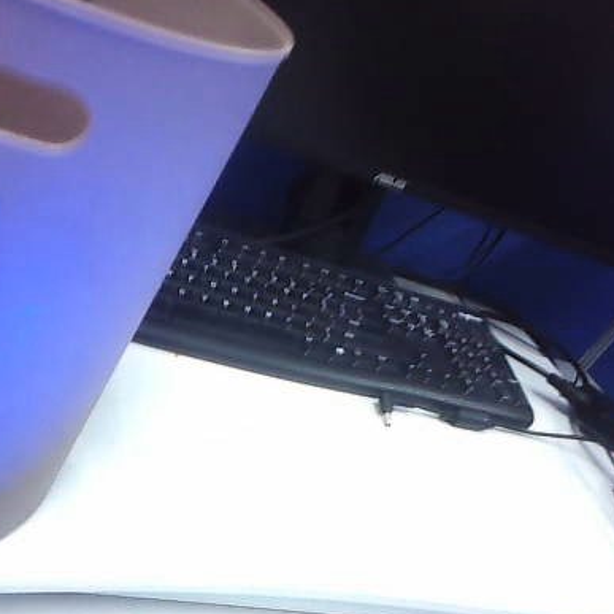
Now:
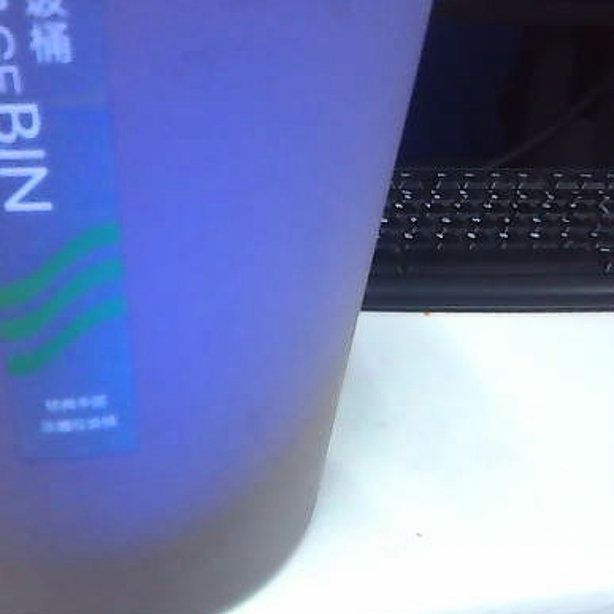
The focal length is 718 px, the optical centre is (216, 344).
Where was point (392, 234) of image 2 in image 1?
[172, 286]
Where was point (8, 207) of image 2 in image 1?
out of view
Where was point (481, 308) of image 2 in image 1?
[214, 361]
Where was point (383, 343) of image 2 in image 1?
[135, 376]
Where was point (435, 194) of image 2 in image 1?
[215, 258]
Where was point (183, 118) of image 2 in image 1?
[9, 336]
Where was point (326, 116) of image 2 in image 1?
[89, 335]
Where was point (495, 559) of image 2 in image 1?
[147, 547]
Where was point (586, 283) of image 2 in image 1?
[289, 359]
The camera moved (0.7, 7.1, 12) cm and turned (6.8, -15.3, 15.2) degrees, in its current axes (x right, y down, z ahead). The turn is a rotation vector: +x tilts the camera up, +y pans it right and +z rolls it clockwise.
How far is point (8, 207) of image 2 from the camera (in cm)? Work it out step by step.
Same point in image 1: out of view, so can't triangulate
Depth ≈ 12.6 cm
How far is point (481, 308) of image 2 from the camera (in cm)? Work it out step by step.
Same point in image 1: (214, 361)
Lens distortion: small
Without the rotation = (214, 361) rotated by (-6.8, 15.3, -15.2) degrees = (426, 422)
Parallax in y = 422 - 308 = 114 px
Pixels from centre = 422 - 344 = 78 px
Depth = (focal length · move down - pixels from centre · move ahead) / parallax = (718 · 7.1 - 78 · 12) / 114 = (5097.8 - 936) / 114 = 4161.8 / 114 = 36.5 cm
